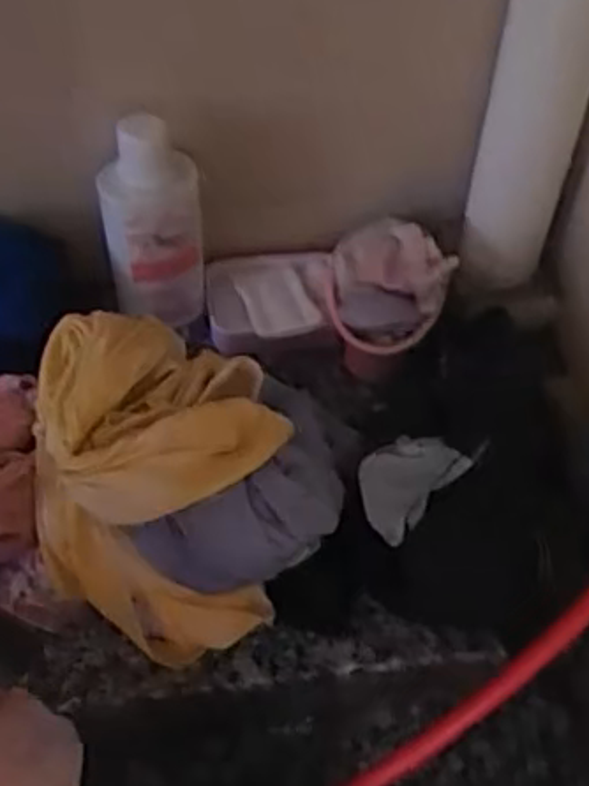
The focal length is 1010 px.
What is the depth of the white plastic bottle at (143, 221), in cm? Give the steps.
Edge pixels: (143, 112), (162, 322)
Actual size: about 17.5 cm
Size in the image = sqrt((162 - 143)^2 + (322 - 112)^2) = 211 px
Depth = focal length * actual size / size in the image = 1010 * 17.5 / 211 = 83.8 cm
